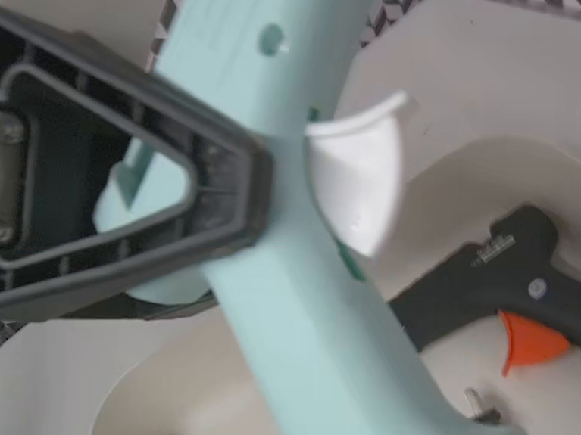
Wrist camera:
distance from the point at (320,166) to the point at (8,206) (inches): 3
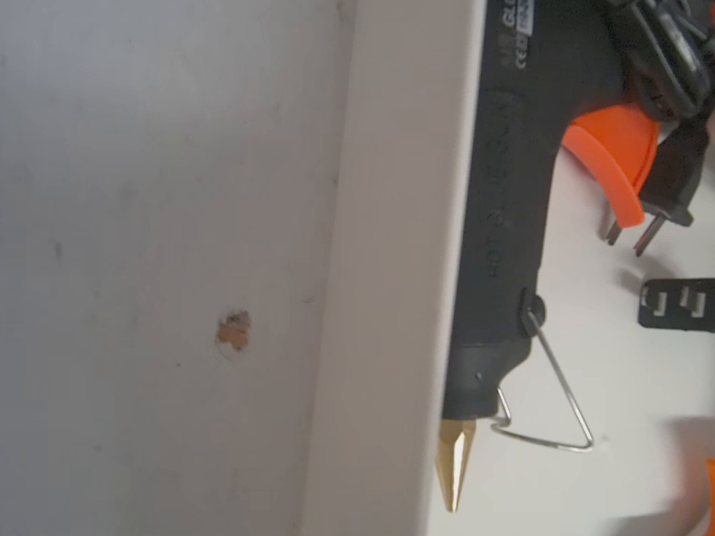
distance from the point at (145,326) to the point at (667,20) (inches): 7
